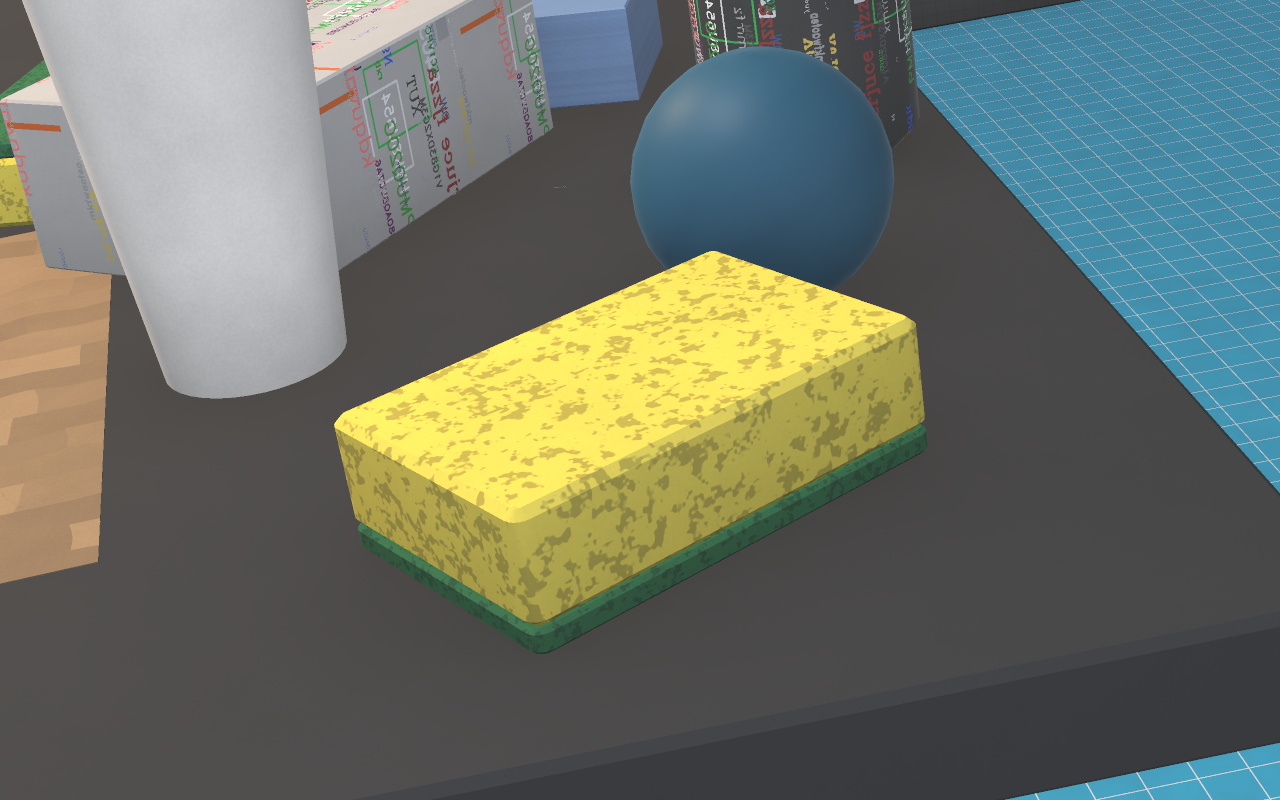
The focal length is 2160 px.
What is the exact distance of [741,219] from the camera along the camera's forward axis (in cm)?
51.7

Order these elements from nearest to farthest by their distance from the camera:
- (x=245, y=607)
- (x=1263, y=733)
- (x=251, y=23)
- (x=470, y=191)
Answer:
1. (x=1263, y=733)
2. (x=245, y=607)
3. (x=251, y=23)
4. (x=470, y=191)

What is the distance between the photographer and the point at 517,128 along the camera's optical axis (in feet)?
2.273

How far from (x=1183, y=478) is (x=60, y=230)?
0.357 metres

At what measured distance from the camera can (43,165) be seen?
0.640 metres

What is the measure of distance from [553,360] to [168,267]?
122 millimetres

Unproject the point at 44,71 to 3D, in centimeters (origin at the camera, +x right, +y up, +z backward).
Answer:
(-20.8, 11.5, -75.5)

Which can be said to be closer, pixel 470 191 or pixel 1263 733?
pixel 1263 733

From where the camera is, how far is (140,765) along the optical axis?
16.13 inches

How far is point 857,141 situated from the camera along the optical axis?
1.717 ft

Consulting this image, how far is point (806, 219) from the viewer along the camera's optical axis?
1.700 ft

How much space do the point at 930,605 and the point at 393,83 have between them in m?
0.284

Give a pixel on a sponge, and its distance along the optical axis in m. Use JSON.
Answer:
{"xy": [631, 443], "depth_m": 0.429}

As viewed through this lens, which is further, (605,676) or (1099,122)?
(1099,122)

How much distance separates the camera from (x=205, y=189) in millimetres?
526

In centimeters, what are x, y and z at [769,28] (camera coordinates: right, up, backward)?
(3.7, 10.6, -61.6)

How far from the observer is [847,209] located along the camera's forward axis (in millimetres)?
522

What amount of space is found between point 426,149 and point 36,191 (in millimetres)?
117
